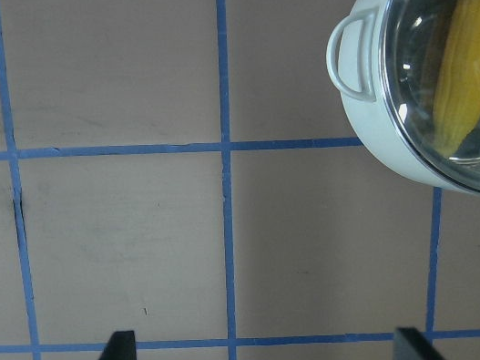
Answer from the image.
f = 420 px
How far apart sideways are the gripper tips and the pot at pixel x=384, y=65, and in what direction in mm? Number only. Count right as positive.
Answer:
109
You're trying to reach the lid. Move left or right?
Answer:
right
Give me the range from the camera to the lid. In mm, please. Number only.
Answer:
385
If the gripper moves 100 millimetres in the direction it points, is it still short of the pot, or not? Answer yes or no.
Answer:
Yes
